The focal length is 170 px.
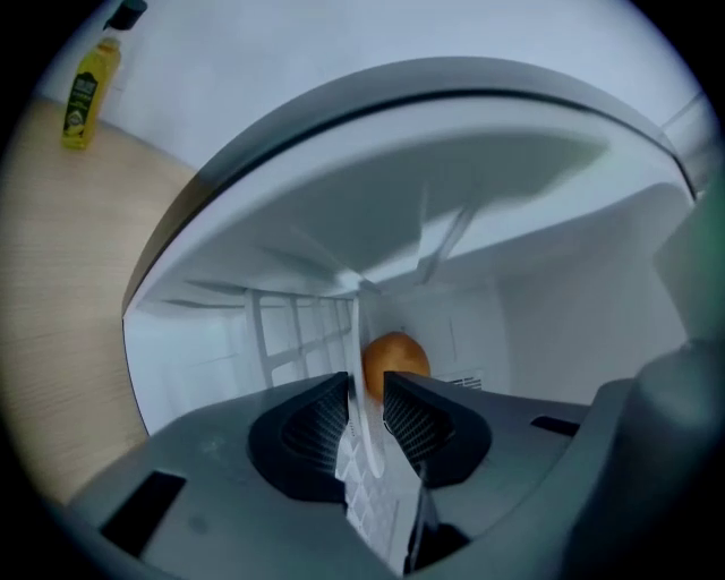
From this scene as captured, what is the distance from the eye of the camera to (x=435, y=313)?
19.4cm

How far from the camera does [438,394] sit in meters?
0.06

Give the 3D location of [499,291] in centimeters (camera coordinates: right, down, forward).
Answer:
(16.0, 0.3, 17.4)

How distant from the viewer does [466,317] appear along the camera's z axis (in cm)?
18.5

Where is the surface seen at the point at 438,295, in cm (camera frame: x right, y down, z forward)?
(8.8, 0.7, 19.3)

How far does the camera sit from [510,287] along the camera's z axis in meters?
0.17

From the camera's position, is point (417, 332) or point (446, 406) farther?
point (417, 332)

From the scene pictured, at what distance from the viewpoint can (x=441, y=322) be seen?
7.56 inches

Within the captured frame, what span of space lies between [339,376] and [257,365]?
46mm

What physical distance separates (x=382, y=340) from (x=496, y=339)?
14.8 cm

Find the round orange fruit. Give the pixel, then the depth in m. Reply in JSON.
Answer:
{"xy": [397, 357], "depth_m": 0.135}

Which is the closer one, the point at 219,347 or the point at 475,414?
the point at 475,414

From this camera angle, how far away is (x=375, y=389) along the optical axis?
13.4 cm

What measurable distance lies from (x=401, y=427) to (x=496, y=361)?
0.550ft

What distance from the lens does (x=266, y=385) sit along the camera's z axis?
0.07 metres

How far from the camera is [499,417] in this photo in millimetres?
40

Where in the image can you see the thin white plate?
[372,453]

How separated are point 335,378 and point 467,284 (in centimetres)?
17.7

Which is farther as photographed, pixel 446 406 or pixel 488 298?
pixel 488 298
